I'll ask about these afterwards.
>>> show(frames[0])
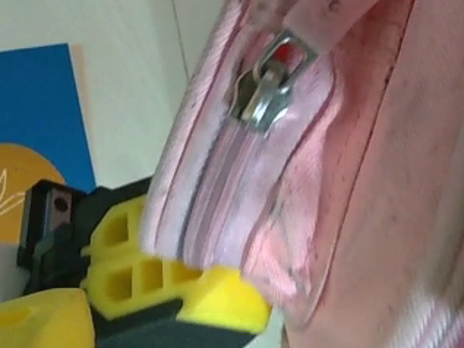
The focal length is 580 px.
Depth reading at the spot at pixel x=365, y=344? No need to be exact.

From the viewpoint of this photo, the spot at pixel x=365, y=344 is 108 millimetres away.

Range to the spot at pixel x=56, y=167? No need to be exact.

From the lens, the spot at pixel x=56, y=167 is about 717 millimetres away.

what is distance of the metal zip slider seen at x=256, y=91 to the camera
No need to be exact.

Along the camera's viewing axis, the metal zip slider seen at x=256, y=91 is 97 millimetres out.

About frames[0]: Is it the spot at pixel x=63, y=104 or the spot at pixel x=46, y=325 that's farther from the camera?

Of the two, the spot at pixel x=63, y=104 and the spot at pixel x=46, y=325, the farther is the spot at pixel x=63, y=104.

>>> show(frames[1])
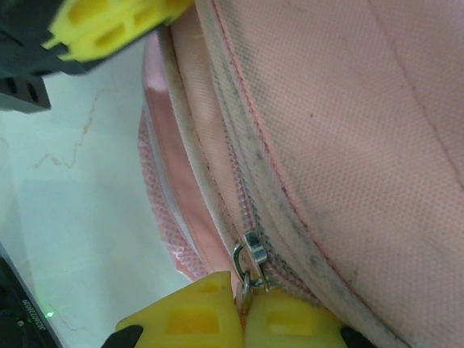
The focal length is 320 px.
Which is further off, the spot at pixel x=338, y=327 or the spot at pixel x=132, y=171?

Given the spot at pixel x=338, y=327 and the spot at pixel x=132, y=171, the farther one from the lens is the spot at pixel x=132, y=171.

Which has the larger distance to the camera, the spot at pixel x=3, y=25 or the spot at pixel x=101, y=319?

Looking at the spot at pixel x=3, y=25 and the spot at pixel x=101, y=319, the one further back is the spot at pixel x=101, y=319.

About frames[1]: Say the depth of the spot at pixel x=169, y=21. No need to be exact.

Looking through the camera, the spot at pixel x=169, y=21 is about 100 millimetres away.

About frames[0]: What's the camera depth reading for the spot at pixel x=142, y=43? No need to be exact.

The camera is separated from the spot at pixel x=142, y=43 by 746 millimetres.

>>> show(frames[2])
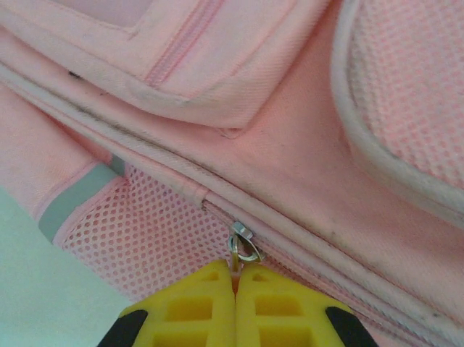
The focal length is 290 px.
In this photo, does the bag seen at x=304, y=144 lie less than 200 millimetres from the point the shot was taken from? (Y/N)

Y

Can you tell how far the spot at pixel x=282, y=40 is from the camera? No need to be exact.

The spot at pixel x=282, y=40 sits 84 millimetres from the camera.

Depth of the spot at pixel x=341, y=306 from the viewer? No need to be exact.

The camera is separated from the spot at pixel x=341, y=306 by 64 millimetres.

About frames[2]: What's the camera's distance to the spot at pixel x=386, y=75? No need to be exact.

The camera is separated from the spot at pixel x=386, y=75 by 71 millimetres.

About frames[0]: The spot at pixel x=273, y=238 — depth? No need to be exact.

The spot at pixel x=273, y=238 is at a depth of 115 millimetres.

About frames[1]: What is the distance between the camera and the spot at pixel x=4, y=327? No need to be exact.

The spot at pixel x=4, y=327 has a depth from the camera of 326 millimetres.

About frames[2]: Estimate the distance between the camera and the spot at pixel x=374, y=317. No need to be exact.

The camera sees the spot at pixel x=374, y=317 at a depth of 85 millimetres.

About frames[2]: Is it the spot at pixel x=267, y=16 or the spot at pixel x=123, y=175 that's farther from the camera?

In terms of distance to the camera, between the spot at pixel x=267, y=16 and the spot at pixel x=123, y=175 the larger belongs to the spot at pixel x=123, y=175.

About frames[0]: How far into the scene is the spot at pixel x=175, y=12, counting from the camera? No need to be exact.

From the look of it, the spot at pixel x=175, y=12 is 718 millimetres from the camera.

